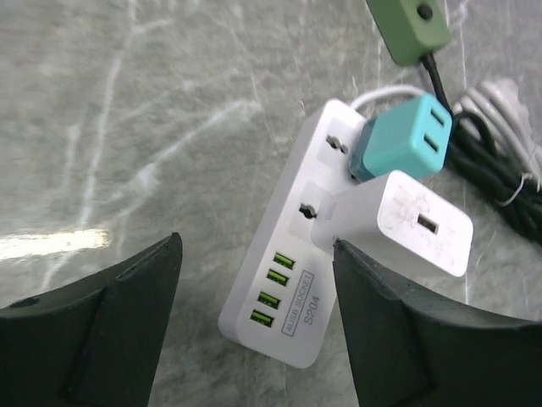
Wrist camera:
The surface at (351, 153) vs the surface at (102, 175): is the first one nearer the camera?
No
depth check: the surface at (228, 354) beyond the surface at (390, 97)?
No
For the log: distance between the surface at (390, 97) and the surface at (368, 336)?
9.3 inches
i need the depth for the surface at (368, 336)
3.8 inches
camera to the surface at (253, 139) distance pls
8.6 inches
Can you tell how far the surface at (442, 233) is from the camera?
5.8 inches
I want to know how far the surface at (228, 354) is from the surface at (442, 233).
5.0 inches
